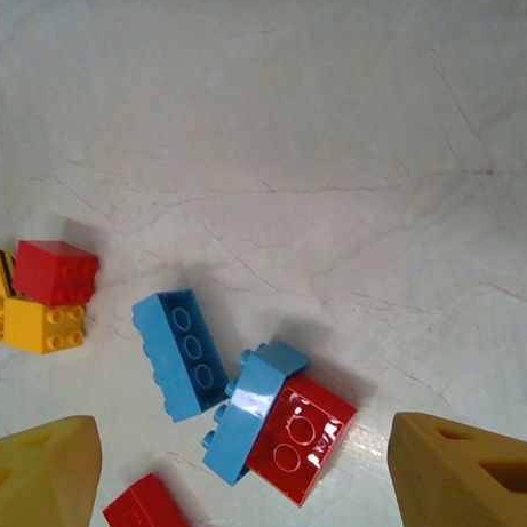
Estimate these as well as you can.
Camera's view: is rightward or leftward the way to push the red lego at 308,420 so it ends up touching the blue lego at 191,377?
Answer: leftward
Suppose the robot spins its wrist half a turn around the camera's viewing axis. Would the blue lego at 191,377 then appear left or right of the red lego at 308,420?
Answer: right
